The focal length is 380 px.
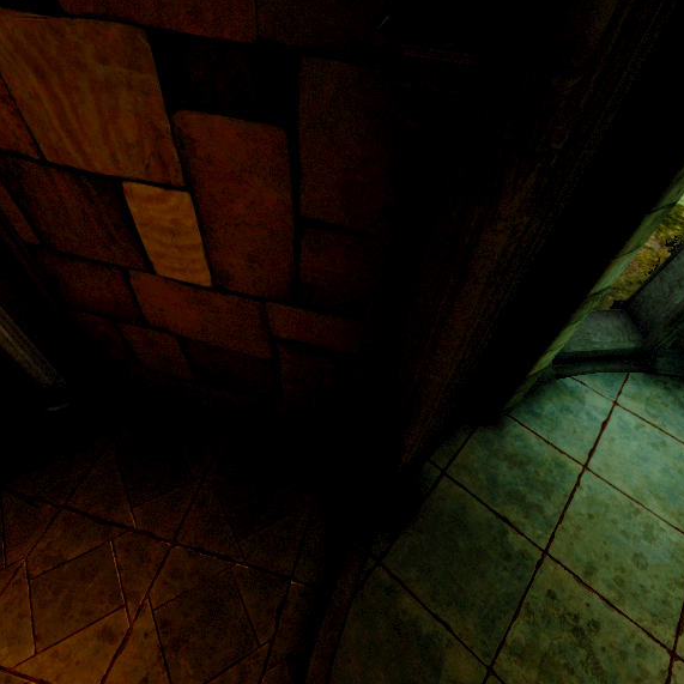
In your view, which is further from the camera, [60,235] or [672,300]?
[672,300]

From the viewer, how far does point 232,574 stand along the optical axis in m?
3.40

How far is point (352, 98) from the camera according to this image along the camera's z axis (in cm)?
162

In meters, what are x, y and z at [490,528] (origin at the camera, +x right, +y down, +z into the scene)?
(1.44, 1.81, 3.72)

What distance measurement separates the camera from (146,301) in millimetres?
3072

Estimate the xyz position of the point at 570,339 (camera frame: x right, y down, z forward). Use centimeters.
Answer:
(302, -4, 505)

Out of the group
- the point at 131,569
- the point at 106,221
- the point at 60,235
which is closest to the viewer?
the point at 106,221

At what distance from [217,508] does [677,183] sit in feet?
14.3

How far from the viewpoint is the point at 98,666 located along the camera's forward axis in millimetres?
2958

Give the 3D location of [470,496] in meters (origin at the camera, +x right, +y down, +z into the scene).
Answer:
(1.31, 1.57, 3.91)

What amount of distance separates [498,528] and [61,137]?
4555 millimetres

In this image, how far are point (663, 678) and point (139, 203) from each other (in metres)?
5.25

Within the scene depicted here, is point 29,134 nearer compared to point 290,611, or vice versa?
point 29,134

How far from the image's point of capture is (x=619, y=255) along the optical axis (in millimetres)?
2648

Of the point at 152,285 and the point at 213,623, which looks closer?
the point at 152,285

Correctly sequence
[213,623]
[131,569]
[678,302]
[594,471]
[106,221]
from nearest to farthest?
[106,221] < [213,623] < [131,569] < [594,471] < [678,302]

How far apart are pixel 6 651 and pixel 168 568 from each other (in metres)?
1.20

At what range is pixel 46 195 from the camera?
250 cm

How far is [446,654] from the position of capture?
3.08 metres

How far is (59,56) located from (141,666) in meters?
4.02

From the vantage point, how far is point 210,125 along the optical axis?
6.12 ft

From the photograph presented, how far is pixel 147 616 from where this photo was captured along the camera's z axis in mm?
3172

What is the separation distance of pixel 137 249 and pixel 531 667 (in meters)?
4.38
